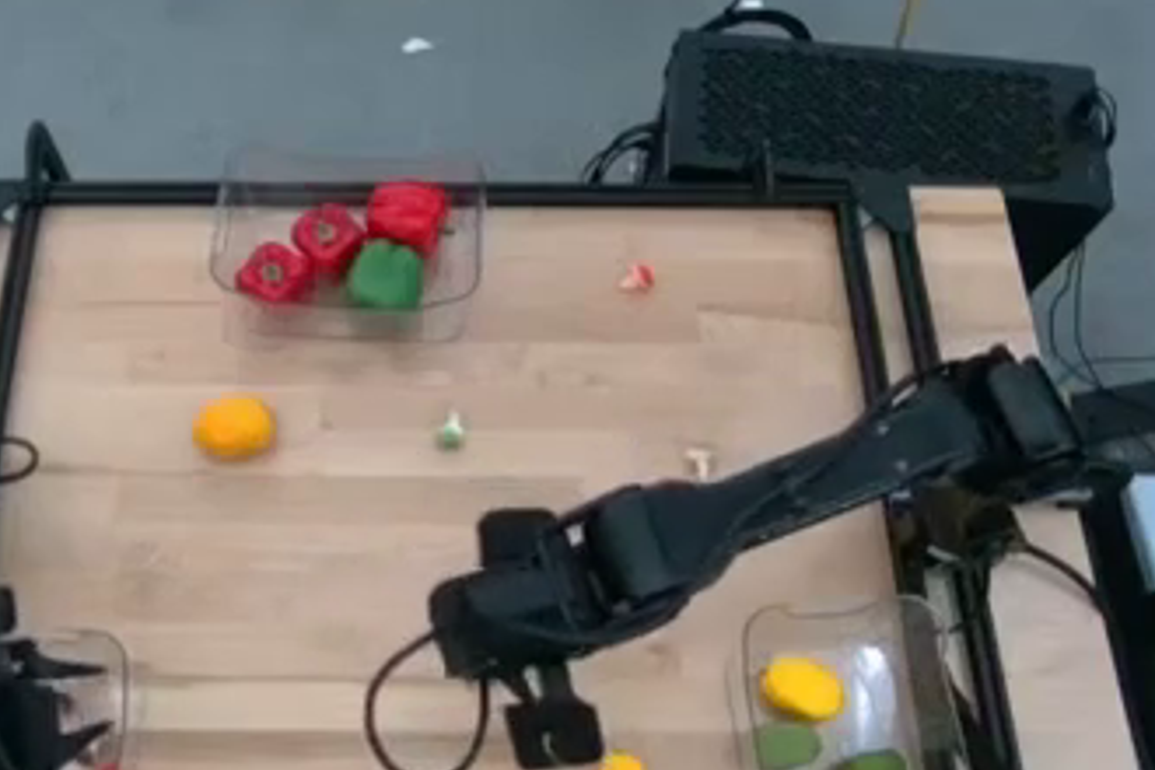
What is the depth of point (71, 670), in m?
0.784
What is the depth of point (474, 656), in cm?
66.5
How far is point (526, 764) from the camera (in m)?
0.749
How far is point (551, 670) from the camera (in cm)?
78.1
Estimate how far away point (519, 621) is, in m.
0.667
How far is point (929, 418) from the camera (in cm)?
63.0
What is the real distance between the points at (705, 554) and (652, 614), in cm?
4.6
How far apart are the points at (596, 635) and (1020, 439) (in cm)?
27.9
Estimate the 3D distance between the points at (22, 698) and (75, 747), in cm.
11.4
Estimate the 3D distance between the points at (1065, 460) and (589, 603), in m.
0.296
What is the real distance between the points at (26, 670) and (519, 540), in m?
0.347
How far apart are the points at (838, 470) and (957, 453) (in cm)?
6.3
